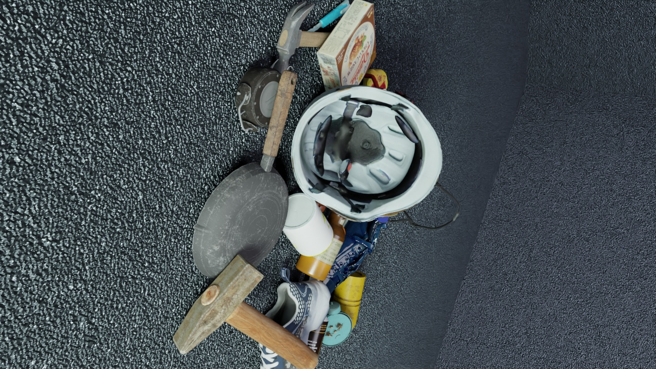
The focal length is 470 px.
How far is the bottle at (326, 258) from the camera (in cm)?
97.5
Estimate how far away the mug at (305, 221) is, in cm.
89.2
